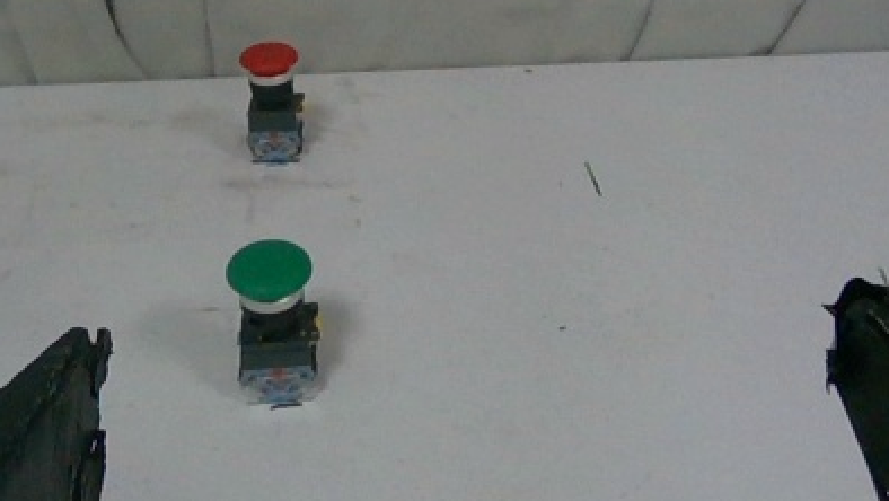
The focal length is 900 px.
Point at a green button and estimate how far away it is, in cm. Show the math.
Location: (271, 271)
Endpoints: (229, 270), (310, 270)
Size in pixels = 310 - 229 = 81 px
Physical size ≈ 3.5 cm
Distance from the camera = focal length × physical size / size in pixels = 900 × 3.5 / 81 = 38.9 cm
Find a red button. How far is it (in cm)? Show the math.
Location: (271, 57)
Endpoints: (240, 59), (296, 59)
Size in pixels = 296 - 240 = 56 px
Physical size ≈ 3.6 cm
Distance from the camera = focal length × physical size / size in pixels = 900 × 3.6 / 56 = 57.9 cm
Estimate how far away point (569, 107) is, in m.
0.66
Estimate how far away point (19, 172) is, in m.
0.60
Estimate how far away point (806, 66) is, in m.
0.70
